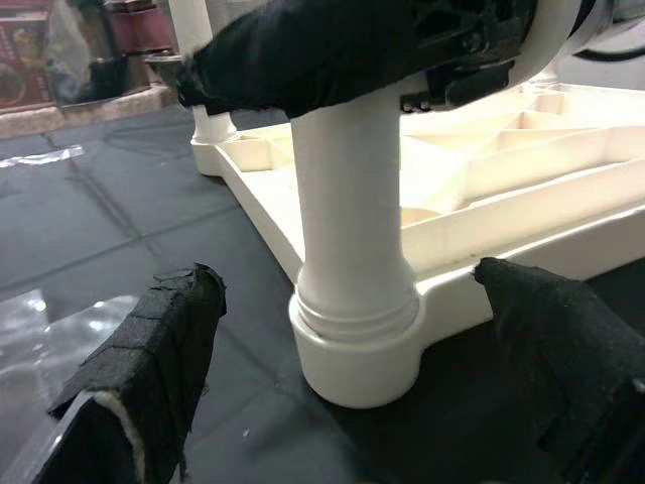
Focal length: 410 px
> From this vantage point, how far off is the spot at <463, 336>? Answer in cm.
The spot at <463, 336> sits about 19.3 centimeters away.
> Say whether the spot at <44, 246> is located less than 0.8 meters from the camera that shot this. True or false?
True.
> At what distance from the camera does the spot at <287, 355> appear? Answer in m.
I'd estimate 0.198 meters.
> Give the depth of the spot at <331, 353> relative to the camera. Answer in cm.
Depth: 15.4 centimeters.
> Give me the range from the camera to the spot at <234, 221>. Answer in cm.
Close to 33.3 centimeters.
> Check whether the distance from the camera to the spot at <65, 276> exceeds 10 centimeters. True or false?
True.
